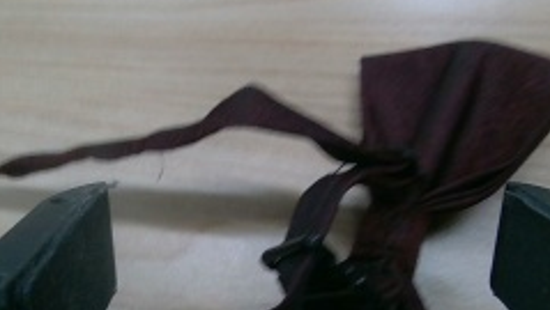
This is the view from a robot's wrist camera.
**Tell me the distance from the viewpoint to the spot at pixel [242, 79].**
6.4 inches

**Depth comparison between the spot at pixel [281, 203] and the spot at pixel [81, 97]: which is farther?**
the spot at pixel [81, 97]

**Depth reading at the spot at pixel [134, 239]?**
5.6 inches

**Can you tell how far the spot at pixel [95, 134] is from the camera?**
6.3 inches

